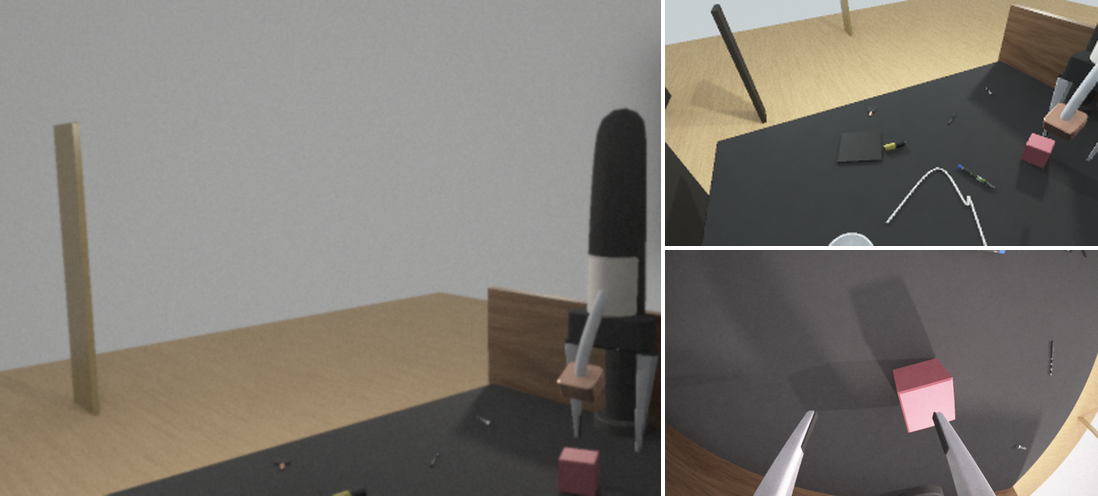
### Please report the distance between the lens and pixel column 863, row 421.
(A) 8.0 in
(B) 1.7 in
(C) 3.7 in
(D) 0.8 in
A

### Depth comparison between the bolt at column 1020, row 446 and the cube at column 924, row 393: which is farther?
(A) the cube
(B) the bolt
B

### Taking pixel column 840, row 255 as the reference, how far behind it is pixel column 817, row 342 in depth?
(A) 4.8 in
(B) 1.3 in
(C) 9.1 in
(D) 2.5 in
B

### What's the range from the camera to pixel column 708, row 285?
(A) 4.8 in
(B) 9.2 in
A

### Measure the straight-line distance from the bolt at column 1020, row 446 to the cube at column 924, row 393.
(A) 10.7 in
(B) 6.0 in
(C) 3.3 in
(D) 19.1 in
A

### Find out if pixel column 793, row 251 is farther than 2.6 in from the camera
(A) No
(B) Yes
B

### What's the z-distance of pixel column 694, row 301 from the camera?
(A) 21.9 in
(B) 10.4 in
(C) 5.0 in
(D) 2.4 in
C

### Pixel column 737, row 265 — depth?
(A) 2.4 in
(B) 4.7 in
B

